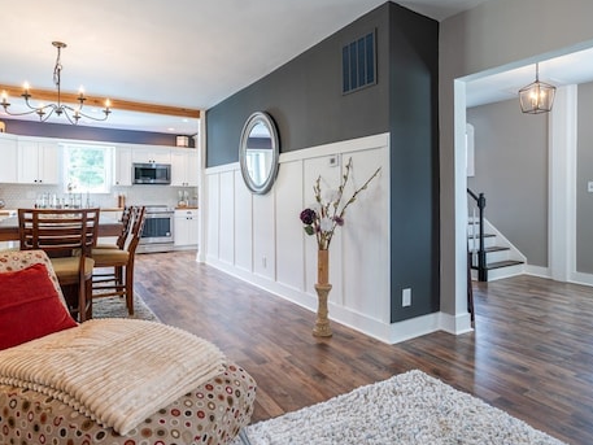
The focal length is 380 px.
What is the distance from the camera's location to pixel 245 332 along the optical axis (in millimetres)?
3199

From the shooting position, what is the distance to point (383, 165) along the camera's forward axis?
9.52ft

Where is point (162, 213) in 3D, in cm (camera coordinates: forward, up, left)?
(789, 20, 269)

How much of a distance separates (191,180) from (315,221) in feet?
19.9

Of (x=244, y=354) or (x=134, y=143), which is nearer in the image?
(x=244, y=354)

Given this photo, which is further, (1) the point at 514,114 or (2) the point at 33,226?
(1) the point at 514,114

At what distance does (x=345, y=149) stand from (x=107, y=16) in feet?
7.26

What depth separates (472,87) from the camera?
15.6 ft

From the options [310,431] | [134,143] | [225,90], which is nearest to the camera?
[310,431]

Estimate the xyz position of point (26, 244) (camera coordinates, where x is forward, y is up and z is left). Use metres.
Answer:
(2.86, -0.15, 1.94)

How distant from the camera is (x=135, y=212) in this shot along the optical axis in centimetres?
387

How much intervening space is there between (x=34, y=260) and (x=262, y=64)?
3.07 m

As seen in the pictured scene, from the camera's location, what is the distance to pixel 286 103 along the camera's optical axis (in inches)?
163

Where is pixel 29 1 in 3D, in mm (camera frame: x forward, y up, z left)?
(2867, 1646, 1984)

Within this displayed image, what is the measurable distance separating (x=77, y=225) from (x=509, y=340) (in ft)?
11.1

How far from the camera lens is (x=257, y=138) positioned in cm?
469

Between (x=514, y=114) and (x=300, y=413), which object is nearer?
(x=300, y=413)

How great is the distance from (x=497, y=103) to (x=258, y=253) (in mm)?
4164

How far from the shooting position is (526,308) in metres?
3.71

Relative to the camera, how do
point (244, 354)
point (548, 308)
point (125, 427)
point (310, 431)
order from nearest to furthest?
point (125, 427)
point (310, 431)
point (244, 354)
point (548, 308)

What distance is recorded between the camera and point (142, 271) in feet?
18.9

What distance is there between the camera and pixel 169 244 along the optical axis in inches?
314

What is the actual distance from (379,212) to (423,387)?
1288 mm
